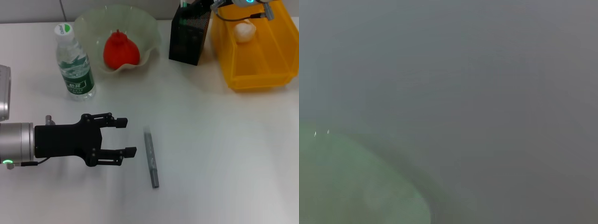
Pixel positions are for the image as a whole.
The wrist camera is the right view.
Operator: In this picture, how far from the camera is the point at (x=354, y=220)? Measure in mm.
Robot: Roughly 359 millimetres.
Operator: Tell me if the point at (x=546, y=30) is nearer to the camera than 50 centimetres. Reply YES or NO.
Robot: YES
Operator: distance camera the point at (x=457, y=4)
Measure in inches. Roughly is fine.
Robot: It's about 12 inches away.
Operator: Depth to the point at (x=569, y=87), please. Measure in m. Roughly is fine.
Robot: 0.29 metres, roughly.
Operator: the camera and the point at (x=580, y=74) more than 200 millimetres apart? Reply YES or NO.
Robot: YES
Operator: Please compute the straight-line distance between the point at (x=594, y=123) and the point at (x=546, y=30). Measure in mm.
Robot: Roughly 49 millimetres.
